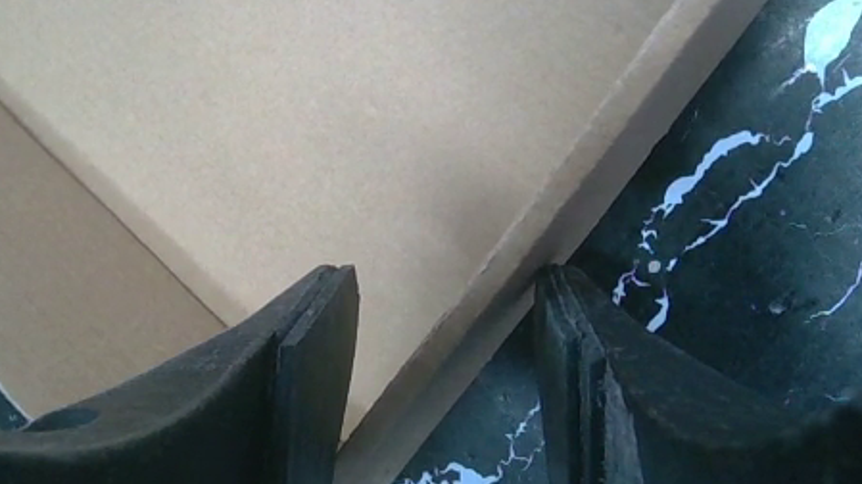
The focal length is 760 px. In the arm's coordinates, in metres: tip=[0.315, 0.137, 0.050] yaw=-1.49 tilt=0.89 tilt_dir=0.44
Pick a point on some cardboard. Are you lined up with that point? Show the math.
Cardboard: at (240, 10)
Spot straight below the gripper: (501, 257)
Offset right in the image ≈ -0.074 m
Offset up in the image ≈ 0.062 m
Image right, in the arm's axes = (cos(yaw), sin(yaw)) = (cos(-1.49), sin(-1.49)) = (0.081, -0.997)
Image up, in the arm's axes = (-sin(yaw), cos(yaw)) = (0.997, 0.081)
Move = offset right × image right + offset up × image up = -0.074 × (0.081, -0.997) + 0.062 × (0.997, 0.081) = (0.056, 0.079) m
Target = tip + move = (0.315, 0.137) + (0.056, 0.079) = (0.371, 0.216) m
Length of the move = √(0.056² + 0.079²) = 0.097 m
Lined up (within 0.02 m)? 0.097 ≥ 0.02, so no
